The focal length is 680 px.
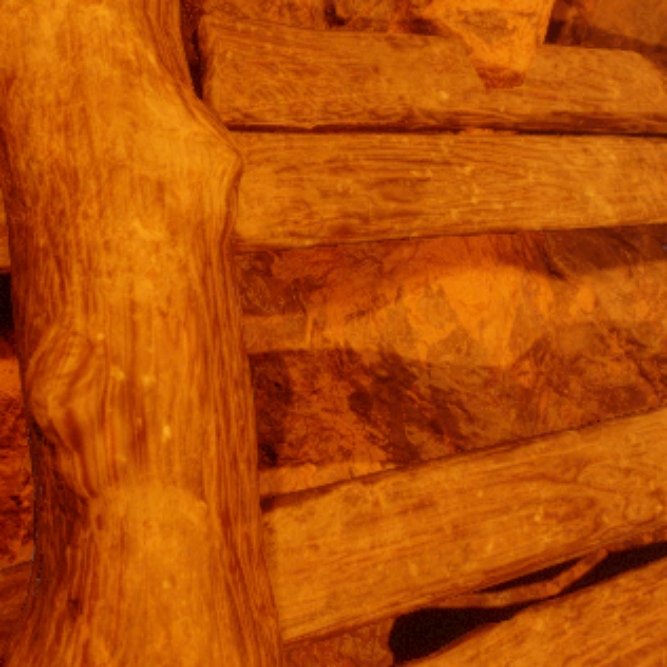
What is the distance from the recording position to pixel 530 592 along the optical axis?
2044 mm

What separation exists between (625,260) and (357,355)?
39.3 inches

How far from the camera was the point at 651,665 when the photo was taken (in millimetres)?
1665

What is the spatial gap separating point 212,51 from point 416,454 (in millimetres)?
1149

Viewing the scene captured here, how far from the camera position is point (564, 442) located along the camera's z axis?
1624 millimetres

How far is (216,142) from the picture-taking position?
891 millimetres

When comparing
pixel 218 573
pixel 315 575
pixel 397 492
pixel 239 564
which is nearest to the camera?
pixel 218 573

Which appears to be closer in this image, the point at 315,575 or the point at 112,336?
the point at 112,336

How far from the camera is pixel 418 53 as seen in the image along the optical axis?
1585 mm

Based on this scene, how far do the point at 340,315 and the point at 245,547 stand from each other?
920 millimetres

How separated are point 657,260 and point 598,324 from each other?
12.5 inches

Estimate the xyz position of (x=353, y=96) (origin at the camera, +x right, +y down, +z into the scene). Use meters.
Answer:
(0.04, -0.54, 1.47)

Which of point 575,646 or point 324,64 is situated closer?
point 324,64

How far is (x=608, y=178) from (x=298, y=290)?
2.86 ft

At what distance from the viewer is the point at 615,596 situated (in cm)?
165

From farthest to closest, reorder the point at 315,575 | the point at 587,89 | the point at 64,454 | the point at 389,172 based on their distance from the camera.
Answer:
the point at 587,89, the point at 389,172, the point at 315,575, the point at 64,454

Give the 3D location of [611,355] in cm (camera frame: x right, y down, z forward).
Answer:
(83, 4, 225)

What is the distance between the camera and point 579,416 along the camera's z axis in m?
2.21

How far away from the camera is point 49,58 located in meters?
0.88

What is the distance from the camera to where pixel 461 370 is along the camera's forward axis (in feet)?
6.05

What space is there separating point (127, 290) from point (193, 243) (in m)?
0.11

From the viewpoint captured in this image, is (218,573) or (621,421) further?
(621,421)

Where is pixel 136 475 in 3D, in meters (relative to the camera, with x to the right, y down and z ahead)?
(-0.24, 0.16, 0.82)
